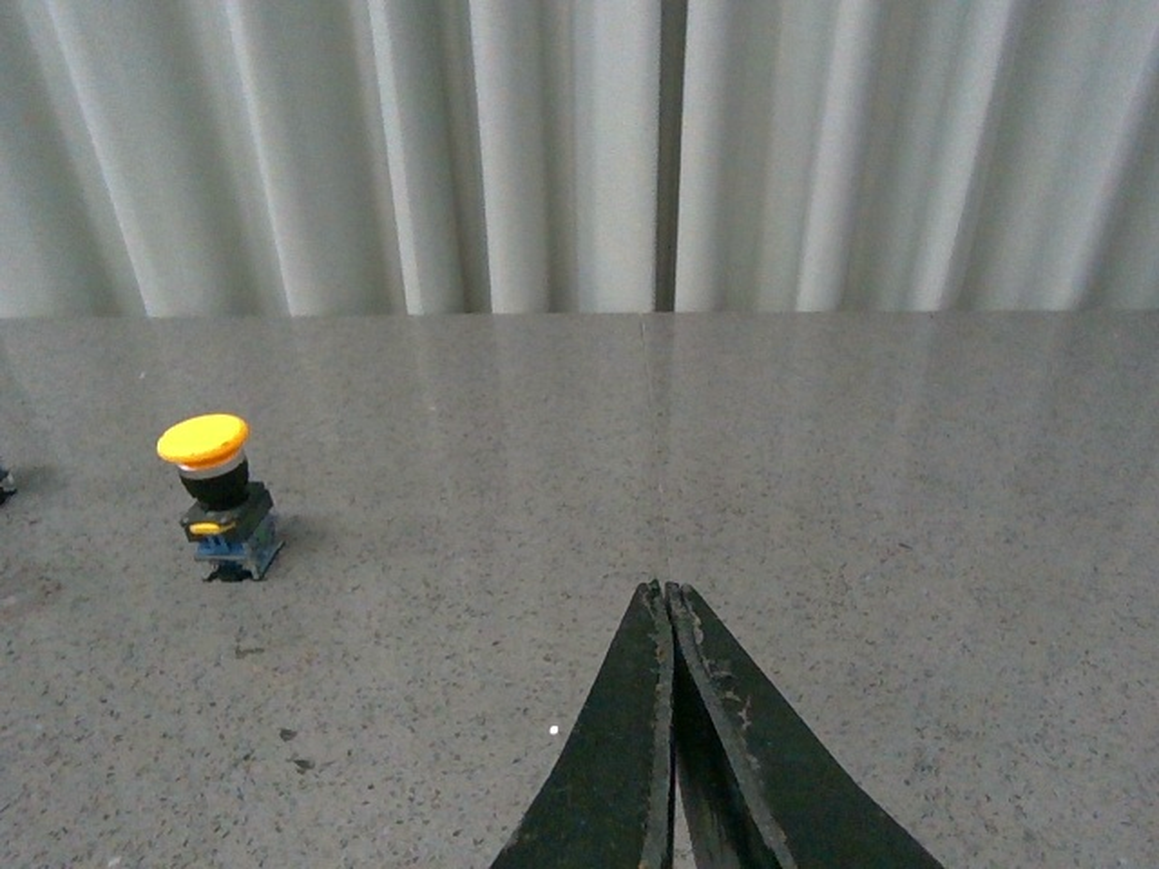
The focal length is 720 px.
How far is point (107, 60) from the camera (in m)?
0.587
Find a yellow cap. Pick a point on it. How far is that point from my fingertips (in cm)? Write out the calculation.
Where the fingertips would meet: at (637, 604), depth ≈ 10.0 cm
Yellow cap: at (203, 442), depth ≈ 32.5 cm
Ahead = object depth − fingertip depth = 32.5 − 10.0 = 22.5 cm
Right of the fingertips ≈ -17.8 cm
Down from the fingertips ≈ -2.3 cm
Total distance = √(ahead² + right² + down²) = √(22.5² + (-17.8)² + (-2.3)²) = 28.8 cm
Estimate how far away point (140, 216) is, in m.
0.646
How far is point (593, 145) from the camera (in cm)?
63.4
